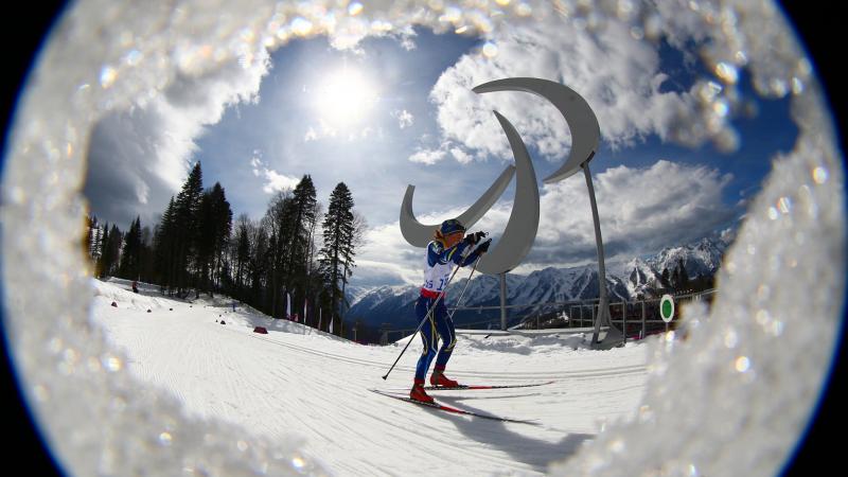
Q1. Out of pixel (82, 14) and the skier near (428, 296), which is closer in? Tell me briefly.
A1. Looking at pixel (82, 14) and the skier near (428, 296), what sits nearer the lens is pixel (82, 14).

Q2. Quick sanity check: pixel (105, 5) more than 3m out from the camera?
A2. No.

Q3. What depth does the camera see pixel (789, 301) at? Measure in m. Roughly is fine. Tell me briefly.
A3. The distance between the lens and pixel (789, 301) is 1.9m.

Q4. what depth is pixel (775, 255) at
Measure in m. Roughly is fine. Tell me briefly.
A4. The estimated depth of pixel (775, 255) from the camera is 1.9m.

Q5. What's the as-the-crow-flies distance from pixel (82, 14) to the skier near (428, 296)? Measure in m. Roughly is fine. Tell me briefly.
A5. The estimated distance from the skier near (428, 296) to pixel (82, 14) is 3.1m.

